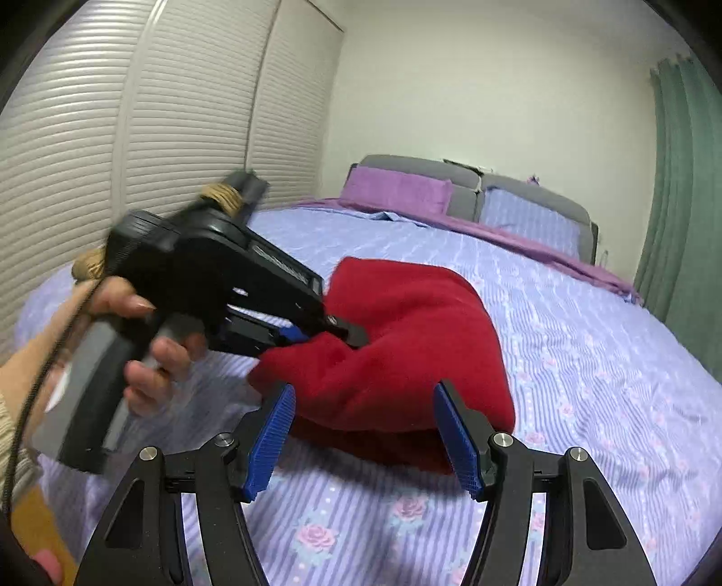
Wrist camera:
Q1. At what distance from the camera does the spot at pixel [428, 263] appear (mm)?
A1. 589 mm or so.

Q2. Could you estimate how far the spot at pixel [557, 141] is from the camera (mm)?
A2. It's 1435 mm away.

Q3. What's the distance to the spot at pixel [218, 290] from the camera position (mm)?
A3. Roughly 130 mm from the viewpoint.

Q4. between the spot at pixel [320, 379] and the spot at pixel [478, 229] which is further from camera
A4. The spot at pixel [478, 229] sits farther back.

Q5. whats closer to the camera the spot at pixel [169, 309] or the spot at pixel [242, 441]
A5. The spot at pixel [242, 441] is the nearer one.

